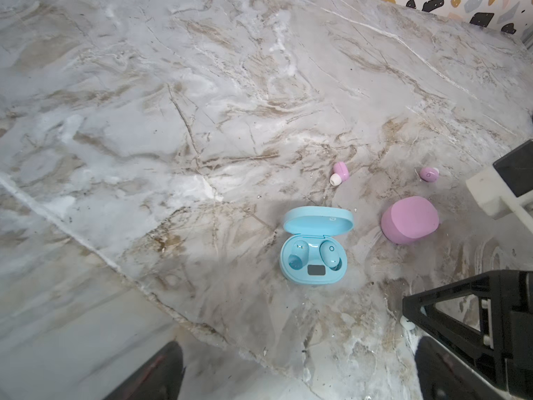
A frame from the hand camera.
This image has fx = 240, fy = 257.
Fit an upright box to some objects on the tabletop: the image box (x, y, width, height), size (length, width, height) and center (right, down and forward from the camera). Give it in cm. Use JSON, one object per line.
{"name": "light blue earbud case", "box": [280, 206, 74, 79], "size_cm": [5.8, 4.9, 5.2], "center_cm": [4.2, 3.9, 18.9]}

